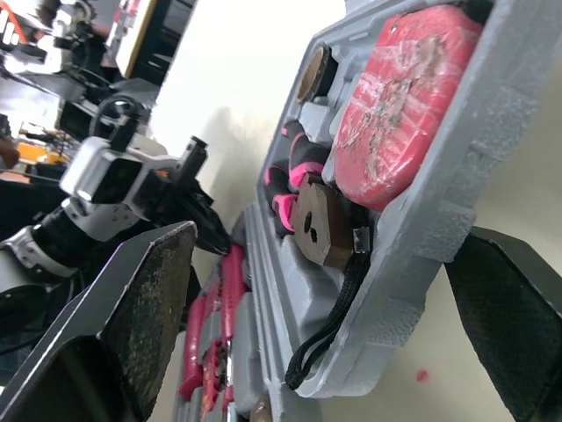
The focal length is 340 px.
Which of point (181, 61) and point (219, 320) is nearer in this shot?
point (219, 320)

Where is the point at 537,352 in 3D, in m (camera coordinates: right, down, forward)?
(0.046, 0.025, 0.060)

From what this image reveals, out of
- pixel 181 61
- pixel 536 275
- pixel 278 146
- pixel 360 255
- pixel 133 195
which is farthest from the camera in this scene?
pixel 181 61

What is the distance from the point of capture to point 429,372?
12.1 cm

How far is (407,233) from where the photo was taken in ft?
0.250

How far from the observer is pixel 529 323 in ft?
0.203

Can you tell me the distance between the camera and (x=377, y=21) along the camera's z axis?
13.7 centimetres

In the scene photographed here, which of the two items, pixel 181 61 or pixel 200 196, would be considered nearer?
pixel 200 196

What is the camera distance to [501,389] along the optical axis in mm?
70

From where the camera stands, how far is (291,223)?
0.154 metres

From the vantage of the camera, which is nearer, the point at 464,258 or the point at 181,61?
the point at 464,258

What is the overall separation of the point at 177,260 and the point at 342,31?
0.150 meters

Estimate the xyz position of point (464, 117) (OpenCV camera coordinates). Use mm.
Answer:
(37, -19, 68)

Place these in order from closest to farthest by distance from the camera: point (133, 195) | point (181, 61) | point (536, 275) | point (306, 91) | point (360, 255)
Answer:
1. point (536, 275)
2. point (360, 255)
3. point (306, 91)
4. point (133, 195)
5. point (181, 61)

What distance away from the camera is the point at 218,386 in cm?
18.9

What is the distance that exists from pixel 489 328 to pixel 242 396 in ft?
0.379

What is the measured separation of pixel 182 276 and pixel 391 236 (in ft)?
0.176

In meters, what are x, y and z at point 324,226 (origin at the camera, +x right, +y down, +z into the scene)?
(0.014, 0.005, 0.109)

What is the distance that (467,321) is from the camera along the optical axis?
0.081m

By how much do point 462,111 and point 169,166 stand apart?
0.274 metres

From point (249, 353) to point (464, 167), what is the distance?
0.133 metres

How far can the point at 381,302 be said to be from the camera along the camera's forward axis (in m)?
0.083

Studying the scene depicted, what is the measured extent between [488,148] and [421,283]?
0.034 metres
